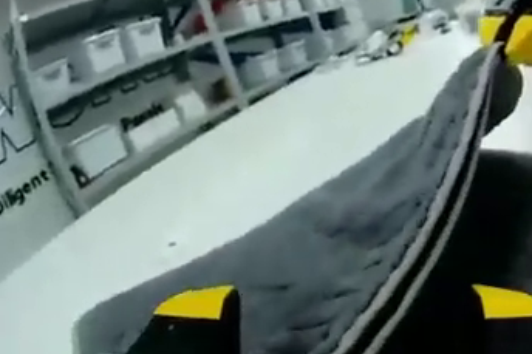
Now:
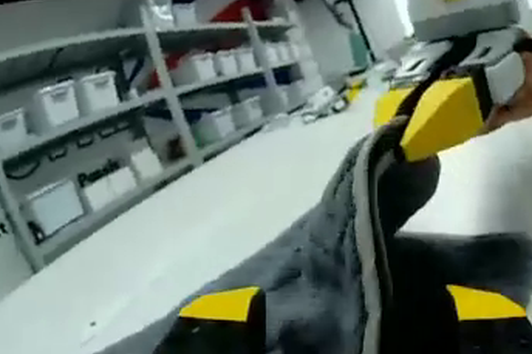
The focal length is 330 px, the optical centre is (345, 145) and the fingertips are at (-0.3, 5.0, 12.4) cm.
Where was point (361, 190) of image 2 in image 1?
[483, 81]
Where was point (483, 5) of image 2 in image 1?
out of view
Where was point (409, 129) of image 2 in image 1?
[510, 43]
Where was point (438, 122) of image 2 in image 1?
[528, 43]
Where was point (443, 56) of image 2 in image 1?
out of view
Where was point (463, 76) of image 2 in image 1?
out of view
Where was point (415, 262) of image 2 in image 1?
[494, 176]
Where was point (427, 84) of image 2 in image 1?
[516, 16]
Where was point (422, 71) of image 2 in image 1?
[507, 7]
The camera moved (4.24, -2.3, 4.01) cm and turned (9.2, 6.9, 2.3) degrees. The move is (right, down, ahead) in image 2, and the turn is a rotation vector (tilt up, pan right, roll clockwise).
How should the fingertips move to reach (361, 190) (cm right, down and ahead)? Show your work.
Same point in image 1: (483, 81)
Lens distortion: too large to triangulate
Estimated depth ≈ 11.3 cm
Right of the camera = (x − centre x) × depth ÷ focal length = (361 − 345) × 11.3 ÷ 330 = 0.5 cm
Down from the camera = (y − centre y) × depth ÷ focal length = (190 − 145) × 11.3 ÷ 330 = 1.5 cm
Offset = (right, down, depth) − fingertips = (0.5, 1.5, 11.3) − (-0.3, 5.0, 12.4) = (0.8, -3.5, -1.1) cm
Would the fingertips close on that exact spot? no
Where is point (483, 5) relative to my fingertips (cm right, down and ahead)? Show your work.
Same point in image 1: out of view, so can't triangulate
Estimated depth ≈ 18.8 cm
Right of the camera ≈ 9.0 cm
Down from the camera ≈ -9.2 cm
Offset = (right, down, depth) − fingertips = (9.0, -9.2, 18.8) − (-0.3, 5.0, 12.4) = (9.3, -14.2, 6.4) cm
Would the fingertips close on that exact spot? no
